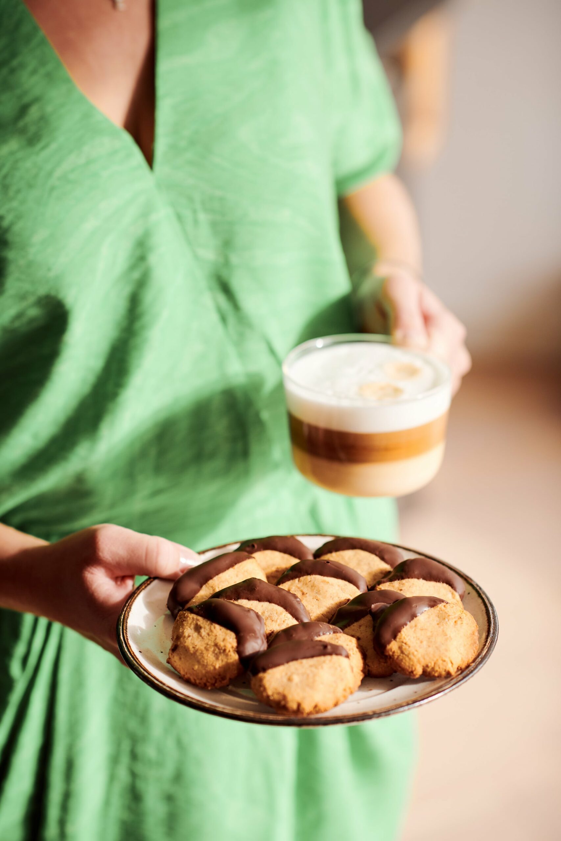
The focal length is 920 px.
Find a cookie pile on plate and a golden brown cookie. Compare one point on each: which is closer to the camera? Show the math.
Cookie pile on plate: pixel (316, 619), depth ≈ 52.4 cm
Golden brown cookie: pixel (304, 677), depth ≈ 45.7 cm
Compare the depths: 45.7 < 52.4
Closer to the camera: golden brown cookie
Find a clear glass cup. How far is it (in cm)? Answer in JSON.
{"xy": [367, 414], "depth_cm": 61.8}
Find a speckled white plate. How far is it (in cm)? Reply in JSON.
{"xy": [238, 696], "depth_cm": 47.6}
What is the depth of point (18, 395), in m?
0.611
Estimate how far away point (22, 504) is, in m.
0.633
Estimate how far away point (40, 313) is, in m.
0.590
